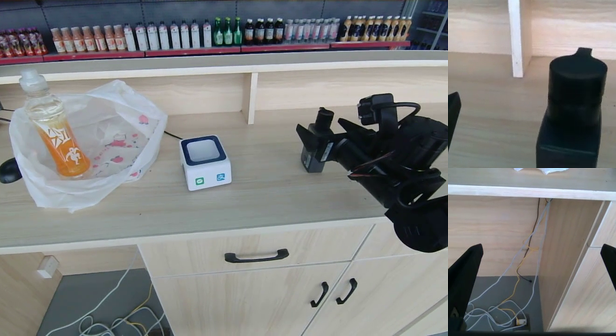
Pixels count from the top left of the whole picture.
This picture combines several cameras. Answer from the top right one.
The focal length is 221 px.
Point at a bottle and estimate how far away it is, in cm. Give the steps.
Location: (569, 154)
Opposite edges: (540, 129), (600, 138)
Size in the image = sqrt((600 - 540)^2 + (138 - 129)^2) = 61 px
Real size: about 3.3 cm
Depth = focal length * real size / size in the image = 221 * 3.3 / 61 = 12.0 cm
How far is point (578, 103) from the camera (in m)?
0.11
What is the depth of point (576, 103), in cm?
11.3
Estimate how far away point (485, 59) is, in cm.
46.9
